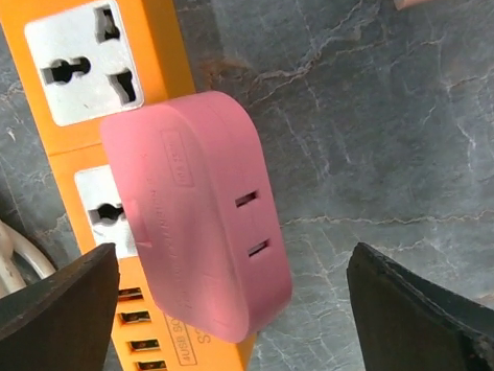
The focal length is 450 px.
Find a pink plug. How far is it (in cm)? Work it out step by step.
Pixel: (200, 216)
Endpoints: (168, 100), (243, 341)
Size in pixels = √((243 - 168)² + (341 - 100)²) = 252 px
Actual size ≈ 6.9 cm
Distance from the camera = focal length · actual size / size in pixels = 450 · 6.9 / 252 = 12.3 cm
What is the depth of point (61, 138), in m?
0.152
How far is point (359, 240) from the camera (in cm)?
17.5
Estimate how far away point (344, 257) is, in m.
0.178
